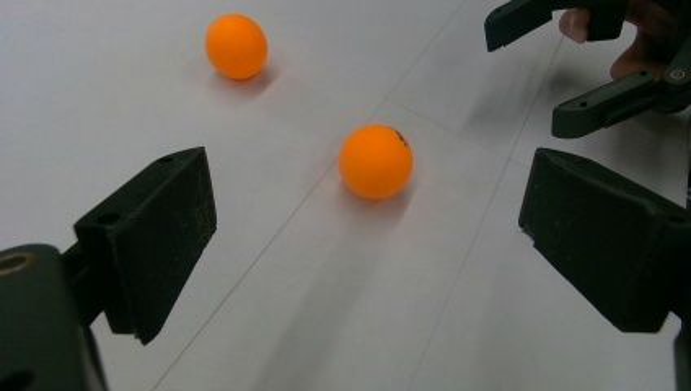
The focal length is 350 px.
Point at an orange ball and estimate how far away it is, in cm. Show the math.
Position in the image: (375, 158)
Opposite edges: (339, 161), (413, 161)
Apparent size = 413 - 339 = 74 px
Real size ≈ 3.8 cm
Depth = focal length · real size / apparent size = 350 · 3.8 / 74 = 18.0 cm
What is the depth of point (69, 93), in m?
0.226
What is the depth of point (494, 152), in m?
0.235
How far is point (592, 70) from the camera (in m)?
0.293
